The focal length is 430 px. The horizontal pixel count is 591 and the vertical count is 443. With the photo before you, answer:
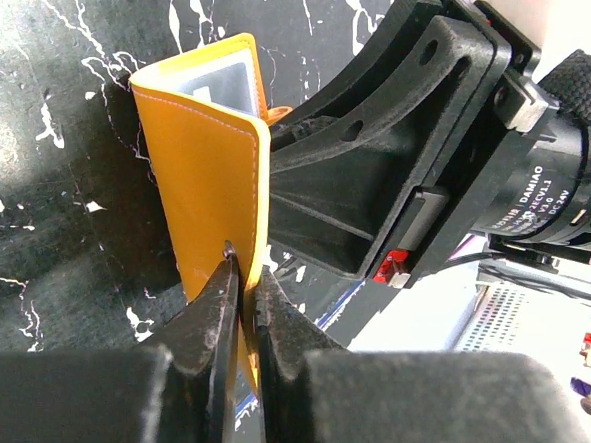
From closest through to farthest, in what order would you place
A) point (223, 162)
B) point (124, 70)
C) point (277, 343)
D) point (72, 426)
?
point (72, 426)
point (277, 343)
point (223, 162)
point (124, 70)

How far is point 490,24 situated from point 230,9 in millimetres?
110

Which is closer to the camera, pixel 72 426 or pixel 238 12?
pixel 72 426

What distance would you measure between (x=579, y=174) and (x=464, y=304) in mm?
618

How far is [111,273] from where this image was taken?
0.585 feet

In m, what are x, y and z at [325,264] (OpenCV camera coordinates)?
(0.012, 0.018, 0.184)

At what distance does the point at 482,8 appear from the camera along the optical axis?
0.504 ft

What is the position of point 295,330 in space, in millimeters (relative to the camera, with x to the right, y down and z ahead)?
(0, 22, 86)

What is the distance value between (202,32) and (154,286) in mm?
118

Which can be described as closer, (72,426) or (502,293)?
(72,426)

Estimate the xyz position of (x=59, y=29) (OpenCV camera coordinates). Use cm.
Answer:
(-8.0, -6.5, 13.8)

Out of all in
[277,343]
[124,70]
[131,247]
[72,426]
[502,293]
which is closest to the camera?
[72,426]

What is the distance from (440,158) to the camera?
14.5 cm

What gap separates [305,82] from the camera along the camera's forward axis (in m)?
0.26

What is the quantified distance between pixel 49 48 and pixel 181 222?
0.08 meters

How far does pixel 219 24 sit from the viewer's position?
19.3 cm

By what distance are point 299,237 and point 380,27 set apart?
8.8 centimetres

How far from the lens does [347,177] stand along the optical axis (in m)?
0.17

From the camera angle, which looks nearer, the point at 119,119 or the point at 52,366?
the point at 52,366

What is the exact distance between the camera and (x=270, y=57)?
226 millimetres

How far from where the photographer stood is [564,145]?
0.517 ft

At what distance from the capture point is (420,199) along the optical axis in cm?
15.4

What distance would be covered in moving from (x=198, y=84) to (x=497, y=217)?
13.0cm
